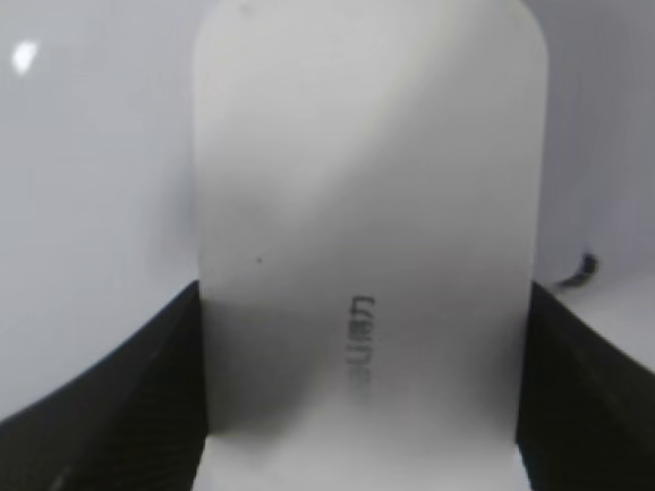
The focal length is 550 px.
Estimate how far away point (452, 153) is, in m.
0.094
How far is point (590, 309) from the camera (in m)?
0.146
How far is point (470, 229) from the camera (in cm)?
9.6
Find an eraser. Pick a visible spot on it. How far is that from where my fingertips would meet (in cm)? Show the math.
Where the fingertips would meet: pixel (359, 314), depth ≈ 12.1 cm
Eraser: pixel (369, 231), depth ≈ 9.7 cm
Forward = object depth - fingertip depth = 9.7 - 12.1 = -2.4 cm
Right of the fingertips ≈ 0.2 cm
Down from the fingertips ≈ -2.0 cm
Total distance = sqrt(forward^2 + right^2 + down^2) = sqrt((-2.4)^2 + 0.2^2 + (-2.0)^2) = 3.1 cm
